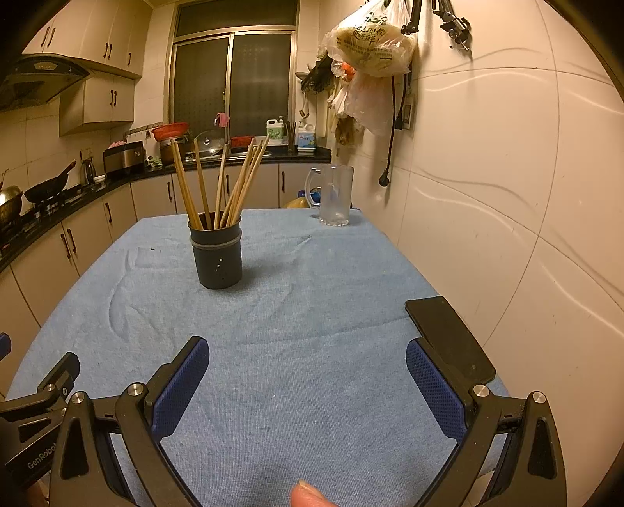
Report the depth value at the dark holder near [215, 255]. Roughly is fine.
13 inches

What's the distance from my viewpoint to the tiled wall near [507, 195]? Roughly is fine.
12 inches

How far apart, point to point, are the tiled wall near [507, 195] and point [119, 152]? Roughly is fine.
77 inches

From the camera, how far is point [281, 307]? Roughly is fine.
13 inches

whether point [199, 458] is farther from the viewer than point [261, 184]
no

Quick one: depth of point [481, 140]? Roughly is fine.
13 inches

